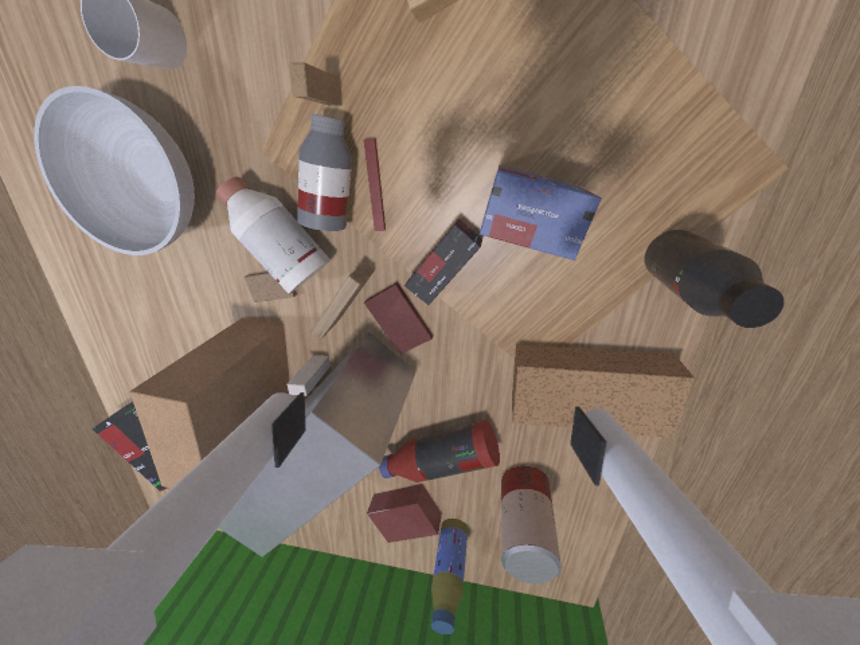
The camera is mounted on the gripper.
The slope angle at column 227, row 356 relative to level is 90 deg.
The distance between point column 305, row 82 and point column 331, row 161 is 2.5 inches.
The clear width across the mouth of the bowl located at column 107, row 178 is 5.8 inches.
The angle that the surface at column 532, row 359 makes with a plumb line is 0 deg.
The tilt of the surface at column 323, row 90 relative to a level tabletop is 90 deg.
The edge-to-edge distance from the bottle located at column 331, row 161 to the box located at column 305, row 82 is 0.4 inches.
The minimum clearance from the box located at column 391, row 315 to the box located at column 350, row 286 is 0.5 inches.
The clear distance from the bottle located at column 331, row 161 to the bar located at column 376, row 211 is 0.5 inches.
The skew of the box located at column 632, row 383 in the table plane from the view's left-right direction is 2 deg.
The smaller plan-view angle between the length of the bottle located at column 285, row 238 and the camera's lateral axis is 51 deg.
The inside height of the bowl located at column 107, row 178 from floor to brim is 2.4 inches.
